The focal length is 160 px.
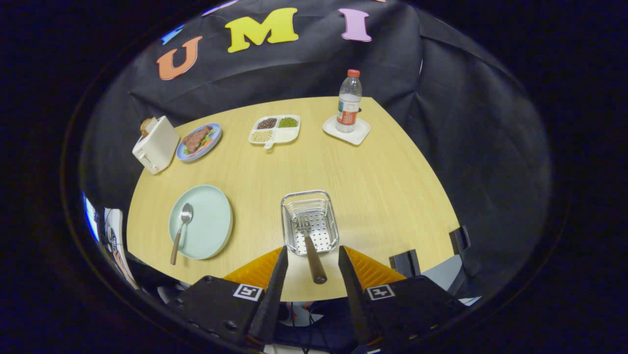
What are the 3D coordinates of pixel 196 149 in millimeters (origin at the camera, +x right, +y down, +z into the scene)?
(-435, -128, 429)

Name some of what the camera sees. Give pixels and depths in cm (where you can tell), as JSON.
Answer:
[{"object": "wire cutlery holder", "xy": [313, 220]}, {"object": "water bottle", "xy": [350, 100]}, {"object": "fork", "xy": [313, 252]}, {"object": "spoon", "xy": [186, 214], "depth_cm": 28.3}, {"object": "table", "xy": [373, 191], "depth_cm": 34.0}, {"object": "pale green plate", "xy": [208, 212], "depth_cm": 30.1}]

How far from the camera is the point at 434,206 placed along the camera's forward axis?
30.8 cm

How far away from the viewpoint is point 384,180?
35.8cm

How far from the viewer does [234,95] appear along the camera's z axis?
620mm

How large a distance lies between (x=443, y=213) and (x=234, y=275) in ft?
1.409

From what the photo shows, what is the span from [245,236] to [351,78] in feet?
1.594

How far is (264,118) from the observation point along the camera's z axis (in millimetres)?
517

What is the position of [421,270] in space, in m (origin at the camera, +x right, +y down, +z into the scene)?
(0.209, 0.210, 0.215)

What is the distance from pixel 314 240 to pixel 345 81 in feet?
1.383

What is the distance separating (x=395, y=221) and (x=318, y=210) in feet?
0.544

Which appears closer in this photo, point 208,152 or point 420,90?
point 208,152

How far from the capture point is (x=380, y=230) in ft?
0.932

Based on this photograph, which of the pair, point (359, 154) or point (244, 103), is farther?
point (244, 103)

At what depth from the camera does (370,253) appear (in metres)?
0.256

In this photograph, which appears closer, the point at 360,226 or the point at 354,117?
the point at 360,226

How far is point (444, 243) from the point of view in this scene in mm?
245

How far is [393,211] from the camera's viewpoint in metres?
0.308
